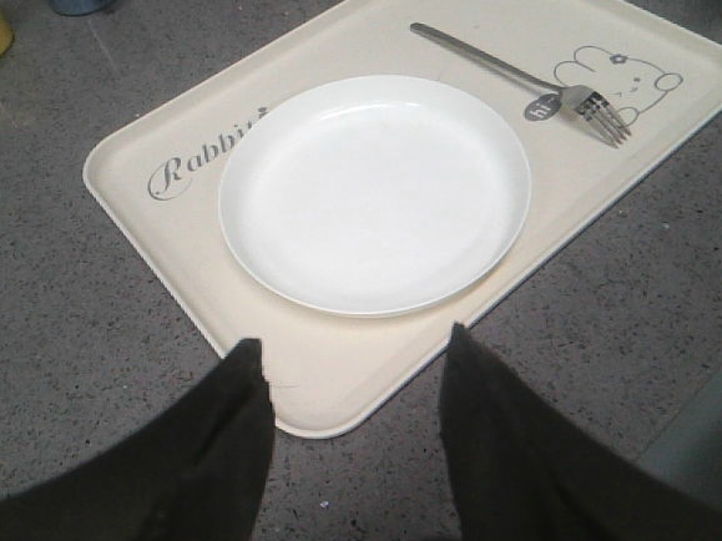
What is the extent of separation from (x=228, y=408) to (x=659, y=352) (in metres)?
0.27

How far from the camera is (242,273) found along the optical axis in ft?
1.16

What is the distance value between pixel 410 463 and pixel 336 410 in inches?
1.72

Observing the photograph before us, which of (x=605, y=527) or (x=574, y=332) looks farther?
(x=574, y=332)

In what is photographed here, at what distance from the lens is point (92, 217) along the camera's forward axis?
391 mm

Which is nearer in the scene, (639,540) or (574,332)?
(639,540)

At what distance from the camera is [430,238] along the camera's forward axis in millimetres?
351

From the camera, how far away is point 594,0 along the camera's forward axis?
1.484 ft

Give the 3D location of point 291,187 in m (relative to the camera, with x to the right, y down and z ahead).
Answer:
(-0.044, -0.052, 0.382)

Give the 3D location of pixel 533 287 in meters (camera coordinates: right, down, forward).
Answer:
(0.092, 0.009, 0.330)

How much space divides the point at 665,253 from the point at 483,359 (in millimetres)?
268

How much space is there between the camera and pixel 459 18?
0.46 m

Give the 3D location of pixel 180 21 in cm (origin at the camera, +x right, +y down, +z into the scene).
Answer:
(-15.0, -20.7, 50.3)

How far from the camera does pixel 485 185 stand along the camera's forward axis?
0.37 metres

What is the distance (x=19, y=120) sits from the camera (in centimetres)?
45.4

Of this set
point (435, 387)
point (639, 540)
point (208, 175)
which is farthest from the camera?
point (208, 175)

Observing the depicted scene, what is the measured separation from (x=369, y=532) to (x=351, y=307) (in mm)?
110

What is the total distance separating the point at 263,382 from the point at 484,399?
40 millimetres

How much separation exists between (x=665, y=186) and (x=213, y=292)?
268 mm

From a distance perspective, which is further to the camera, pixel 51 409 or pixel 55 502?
pixel 51 409

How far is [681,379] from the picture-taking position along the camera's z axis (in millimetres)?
295

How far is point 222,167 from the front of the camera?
402 millimetres

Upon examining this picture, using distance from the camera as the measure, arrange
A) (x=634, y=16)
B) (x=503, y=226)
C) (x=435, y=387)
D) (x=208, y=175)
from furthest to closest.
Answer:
(x=634, y=16) → (x=208, y=175) → (x=503, y=226) → (x=435, y=387)
